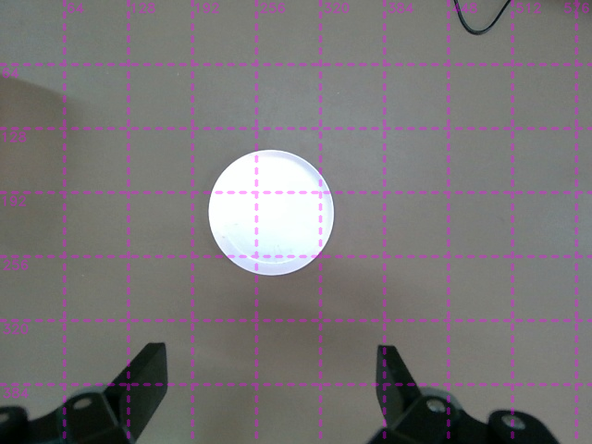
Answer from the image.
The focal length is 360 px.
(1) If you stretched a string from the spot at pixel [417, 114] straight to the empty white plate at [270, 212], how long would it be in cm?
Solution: around 25.8 cm
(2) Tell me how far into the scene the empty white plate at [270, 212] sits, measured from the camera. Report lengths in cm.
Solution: around 53.7 cm
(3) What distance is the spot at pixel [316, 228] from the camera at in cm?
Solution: around 53.2 cm
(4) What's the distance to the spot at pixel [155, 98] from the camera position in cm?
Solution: around 53.8 cm
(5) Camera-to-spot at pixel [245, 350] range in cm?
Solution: around 56.5 cm
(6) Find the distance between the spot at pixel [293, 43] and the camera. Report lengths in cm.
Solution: around 51.9 cm
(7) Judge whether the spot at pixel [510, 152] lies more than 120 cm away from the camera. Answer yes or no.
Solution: no
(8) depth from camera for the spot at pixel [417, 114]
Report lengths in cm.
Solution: around 51.9 cm
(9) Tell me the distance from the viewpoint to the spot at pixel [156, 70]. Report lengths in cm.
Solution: around 53.4 cm
